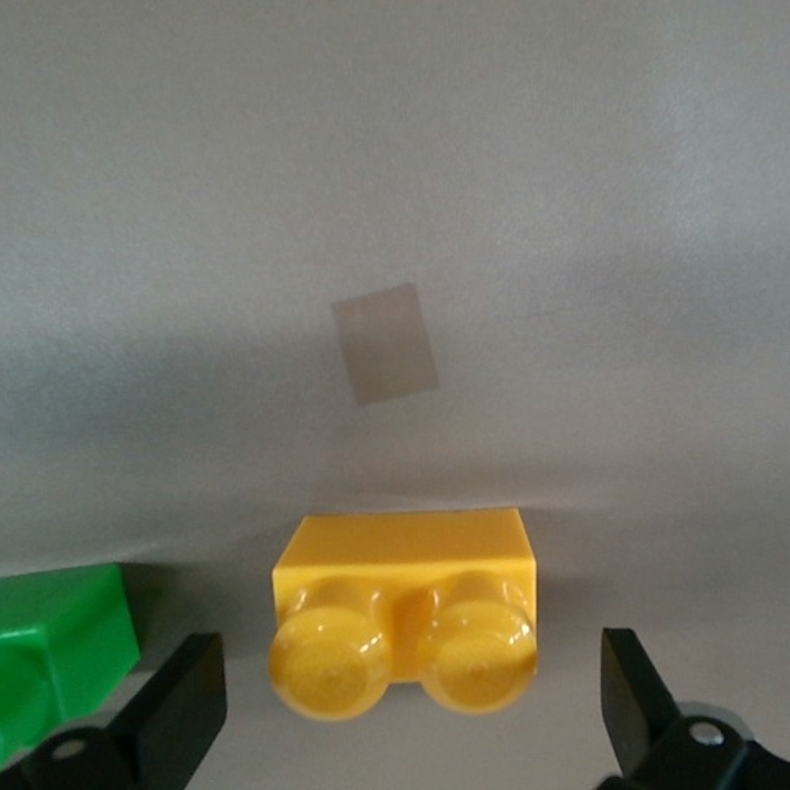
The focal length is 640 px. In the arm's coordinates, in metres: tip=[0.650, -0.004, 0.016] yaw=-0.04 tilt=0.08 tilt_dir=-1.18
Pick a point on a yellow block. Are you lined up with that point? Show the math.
Yellow block: pixel (405, 613)
Where the gripper would land: (416, 643)
Error right in the image ≈ -0.002 m
Error up in the image ≈ 0.015 m
Image right, in the arm's axes = (cos(yaw), sin(yaw)) = (cos(-0.04), sin(-0.04)) = (0.999, -0.040)
Image up, in the arm's axes = (-sin(yaw), cos(yaw)) = (0.040, 0.999)
Move = error right × image right + error up × image up = -0.002 × (0.999, -0.040) + 0.015 × (0.040, 0.999) = (-0.001, 0.015) m
New position = tip + move = (0.650, -0.004) + (-0.001, 0.015) = (0.649, 0.011) m
Length of the move = √((-0.001)² + 0.015²) = 0.015 m
Lined up (within 0.02 m)? 0.015 < 0.02, so yes
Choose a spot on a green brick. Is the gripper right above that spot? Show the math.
Green brick: pixel (15, 675)
Where the gripper would land: (416, 643)
Error right in the image ≈ -0.089 m
Error up in the image ≈ 0.005 m (measured parallel to the ground, though from here the point appears below the landing spot)
Image right, in the arm's axes = (cos(yaw), sin(yaw)) = (cos(-0.04), sin(-0.04)) = (0.999, -0.040)
Image up, in the arm's axes = (-sin(yaw), cos(yaw)) = (0.040, 0.999)
Move = error right × image right + error up × image up = -0.089 × (0.999, -0.040) + 0.005 × (0.040, 0.999) = (-0.089, 0.009) m
New position = tip + move = (0.650, -0.004) + (-0.089, 0.009) = (0.561, 0.005) m
Length of the move = √((-0.089)² + 0.009²) = 0.089 m
Lined up (within 0.02 m)? 0.089 ≥ 0.02, so no
